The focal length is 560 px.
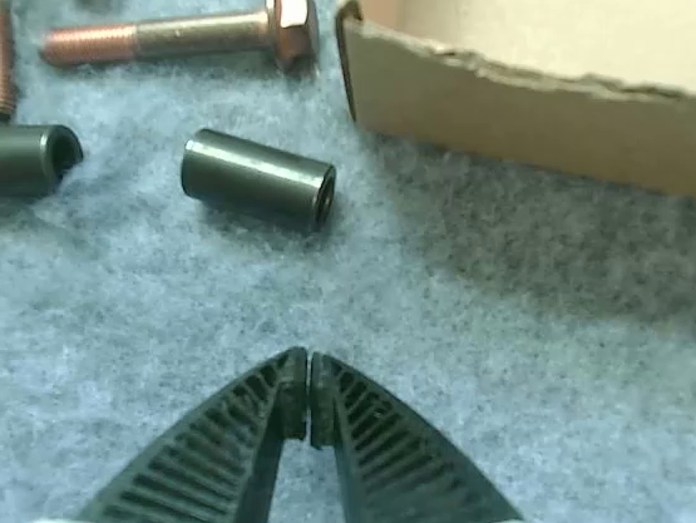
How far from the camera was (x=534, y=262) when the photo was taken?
0.452 ft

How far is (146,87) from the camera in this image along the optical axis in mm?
152

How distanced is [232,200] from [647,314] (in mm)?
102

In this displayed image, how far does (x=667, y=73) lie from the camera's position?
0.463ft

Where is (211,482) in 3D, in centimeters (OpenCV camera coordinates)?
(-2.1, 3.4, 8.7)

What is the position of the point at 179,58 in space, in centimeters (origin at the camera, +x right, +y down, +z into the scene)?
(-4.5, -5.4, 15.1)

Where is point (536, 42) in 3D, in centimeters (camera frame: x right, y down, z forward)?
(4.8, -5.6, 14.5)

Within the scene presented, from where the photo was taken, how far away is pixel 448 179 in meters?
0.142

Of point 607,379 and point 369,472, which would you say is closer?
point 369,472

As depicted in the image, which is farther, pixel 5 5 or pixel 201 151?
pixel 5 5

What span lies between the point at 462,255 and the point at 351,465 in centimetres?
6.4

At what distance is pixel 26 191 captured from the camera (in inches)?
5.52

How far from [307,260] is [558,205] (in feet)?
0.208

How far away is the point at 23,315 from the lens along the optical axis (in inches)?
5.69

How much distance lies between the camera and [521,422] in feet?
0.435

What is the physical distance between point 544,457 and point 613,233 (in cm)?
5.6

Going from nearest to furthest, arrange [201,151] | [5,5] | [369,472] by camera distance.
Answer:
1. [369,472]
2. [201,151]
3. [5,5]

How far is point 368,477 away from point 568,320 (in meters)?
0.070

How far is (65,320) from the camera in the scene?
0.144 meters

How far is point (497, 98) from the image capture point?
4.01 inches

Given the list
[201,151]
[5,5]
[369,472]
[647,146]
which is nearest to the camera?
[369,472]

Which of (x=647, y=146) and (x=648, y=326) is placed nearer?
(x=647, y=146)
